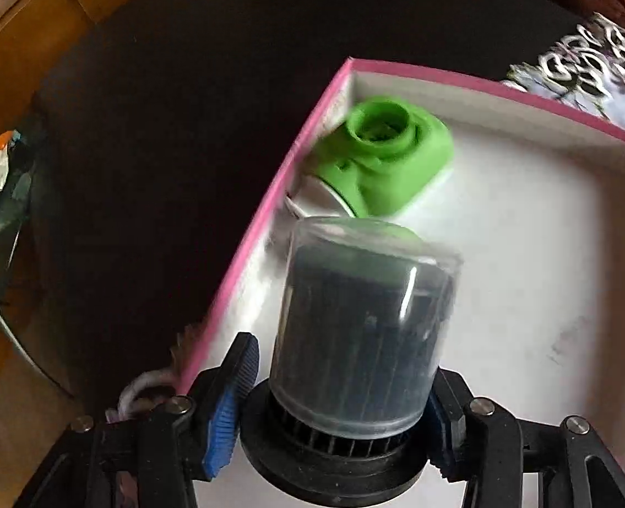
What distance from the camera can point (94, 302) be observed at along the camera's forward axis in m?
0.186

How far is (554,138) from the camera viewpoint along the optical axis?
144 millimetres

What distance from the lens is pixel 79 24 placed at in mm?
480

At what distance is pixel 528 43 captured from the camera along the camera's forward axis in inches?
7.48

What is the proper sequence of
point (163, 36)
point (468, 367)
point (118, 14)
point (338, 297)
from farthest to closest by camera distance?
1. point (118, 14)
2. point (163, 36)
3. point (468, 367)
4. point (338, 297)

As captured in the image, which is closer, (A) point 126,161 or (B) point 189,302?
(B) point 189,302

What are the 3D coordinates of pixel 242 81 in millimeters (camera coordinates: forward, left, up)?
(230, 55, 130)

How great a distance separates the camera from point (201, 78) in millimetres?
246

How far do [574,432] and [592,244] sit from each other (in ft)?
0.376

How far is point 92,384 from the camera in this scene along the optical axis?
165 millimetres

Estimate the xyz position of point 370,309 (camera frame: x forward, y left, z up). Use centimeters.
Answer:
(7.1, -1.2, -1.2)

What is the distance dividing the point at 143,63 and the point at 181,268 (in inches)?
10.57

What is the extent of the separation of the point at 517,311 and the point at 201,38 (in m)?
0.350

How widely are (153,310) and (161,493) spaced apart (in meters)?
0.138

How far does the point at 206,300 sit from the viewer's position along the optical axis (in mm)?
167

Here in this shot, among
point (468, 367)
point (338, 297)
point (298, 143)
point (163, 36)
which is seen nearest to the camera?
point (338, 297)

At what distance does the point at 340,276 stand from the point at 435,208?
0.100 meters

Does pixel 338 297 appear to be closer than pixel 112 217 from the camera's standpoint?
Yes

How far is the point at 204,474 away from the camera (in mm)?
64

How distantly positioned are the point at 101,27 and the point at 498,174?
675 millimetres

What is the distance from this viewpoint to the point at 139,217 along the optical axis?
20.1 cm

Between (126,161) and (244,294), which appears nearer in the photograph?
(244,294)

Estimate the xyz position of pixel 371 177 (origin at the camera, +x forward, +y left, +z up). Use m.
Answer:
(0.133, -0.024, 0.031)
